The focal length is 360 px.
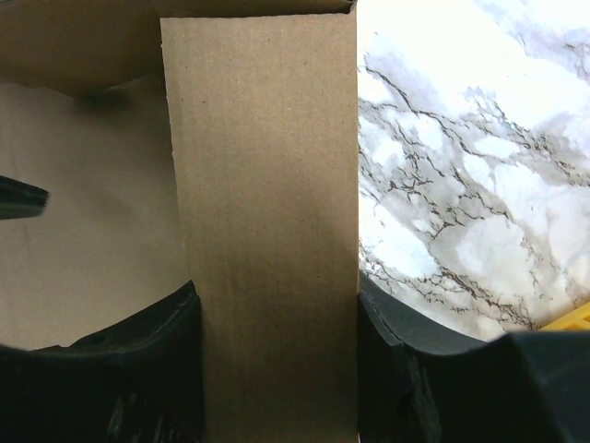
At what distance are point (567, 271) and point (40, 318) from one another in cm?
30.9

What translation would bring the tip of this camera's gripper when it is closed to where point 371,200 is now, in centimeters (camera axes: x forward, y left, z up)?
(5.0, -4.7, 3.2)

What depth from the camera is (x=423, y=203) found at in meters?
0.205

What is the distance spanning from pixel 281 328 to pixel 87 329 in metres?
0.130

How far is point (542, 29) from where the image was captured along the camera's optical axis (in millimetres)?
200

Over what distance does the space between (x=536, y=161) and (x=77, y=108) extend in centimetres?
24.9

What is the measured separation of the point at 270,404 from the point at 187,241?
0.184 ft

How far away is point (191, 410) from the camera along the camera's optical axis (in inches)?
4.01

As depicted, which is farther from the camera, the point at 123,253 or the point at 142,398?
the point at 123,253

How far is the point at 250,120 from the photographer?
9.5 cm

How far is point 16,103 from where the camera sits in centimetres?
15.8

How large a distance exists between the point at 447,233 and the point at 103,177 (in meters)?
0.187

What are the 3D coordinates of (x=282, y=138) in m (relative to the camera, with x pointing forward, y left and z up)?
(0.097, 0.004, 0.022)

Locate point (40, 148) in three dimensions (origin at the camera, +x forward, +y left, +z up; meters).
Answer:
(0.164, 0.118, 0.034)

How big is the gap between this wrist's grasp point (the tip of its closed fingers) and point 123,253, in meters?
0.086

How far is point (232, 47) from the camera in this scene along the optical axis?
9.1 cm

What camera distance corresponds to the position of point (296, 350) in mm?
108

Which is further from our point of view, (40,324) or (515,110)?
(515,110)

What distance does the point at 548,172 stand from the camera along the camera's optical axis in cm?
21.7

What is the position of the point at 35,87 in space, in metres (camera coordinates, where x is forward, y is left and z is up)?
(0.156, 0.115, 0.059)

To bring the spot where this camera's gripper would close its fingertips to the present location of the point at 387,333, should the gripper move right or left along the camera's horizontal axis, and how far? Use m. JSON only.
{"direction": "right", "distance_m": 0.026}

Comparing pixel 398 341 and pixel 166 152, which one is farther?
pixel 166 152

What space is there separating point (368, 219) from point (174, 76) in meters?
0.134

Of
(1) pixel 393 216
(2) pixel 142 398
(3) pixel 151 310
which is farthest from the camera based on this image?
(1) pixel 393 216

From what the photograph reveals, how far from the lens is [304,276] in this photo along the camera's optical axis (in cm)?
10.4

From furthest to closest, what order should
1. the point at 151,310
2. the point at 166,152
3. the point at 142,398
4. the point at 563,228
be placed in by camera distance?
1. the point at 563,228
2. the point at 166,152
3. the point at 151,310
4. the point at 142,398

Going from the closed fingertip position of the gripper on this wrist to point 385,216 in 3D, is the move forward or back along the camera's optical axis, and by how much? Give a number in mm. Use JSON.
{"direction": "forward", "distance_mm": 53}
